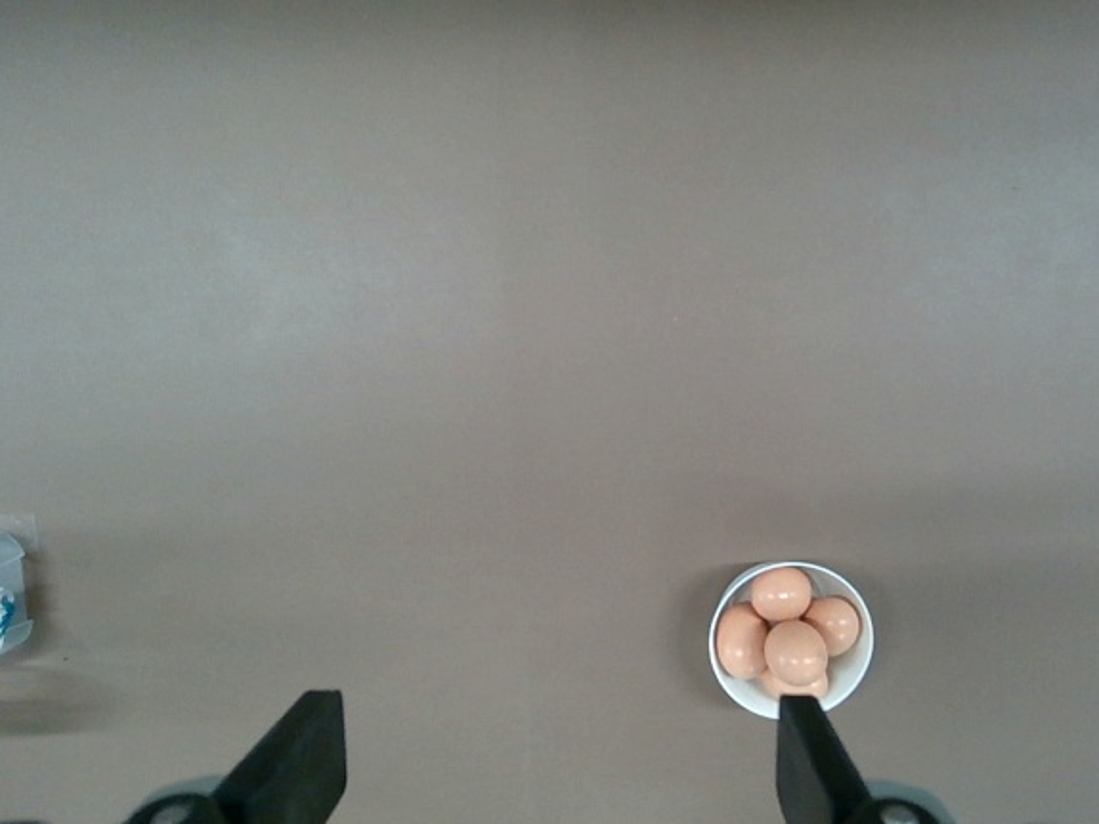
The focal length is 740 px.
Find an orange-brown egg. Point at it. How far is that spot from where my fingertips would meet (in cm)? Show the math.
Where the fingertips would meet: pixel (567, 710), depth ≈ 16.4 cm
Orange-brown egg: pixel (740, 628), depth ≈ 52.8 cm
Ahead = object depth − fingertip depth = 52.8 − 16.4 = 36.4 cm
Right of the fingertips ≈ 10.0 cm
Down from the fingertips ≈ 7.4 cm
Total distance = √(ahead² + right² + down²) = √(36.4² + 10.0² + 7.4²) = 38.5 cm
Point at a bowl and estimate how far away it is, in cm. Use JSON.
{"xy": [847, 668], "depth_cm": 53.7}
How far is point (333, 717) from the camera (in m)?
0.145
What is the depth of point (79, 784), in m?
0.592
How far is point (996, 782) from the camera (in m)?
0.586
